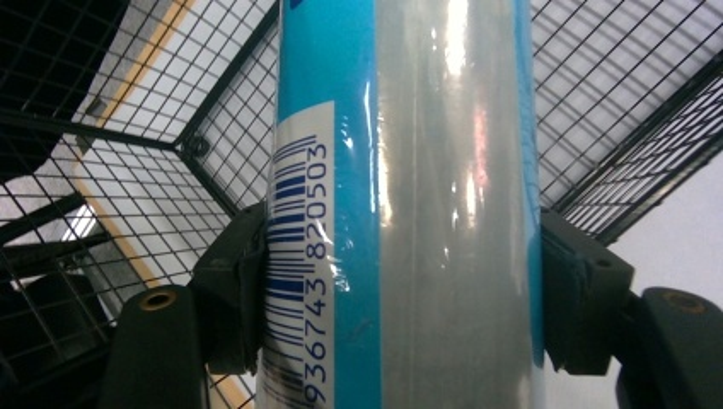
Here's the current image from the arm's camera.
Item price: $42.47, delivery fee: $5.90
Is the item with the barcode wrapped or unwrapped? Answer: It is wrapped in shiny plastic.
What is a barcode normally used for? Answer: A barcode is normally scanned to identify a product, such as at a checkout.
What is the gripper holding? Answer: It is holding a blue and silver-grey cylindrical package.
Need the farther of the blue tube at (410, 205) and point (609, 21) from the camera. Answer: point (609, 21)
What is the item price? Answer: The item price is $42.47.
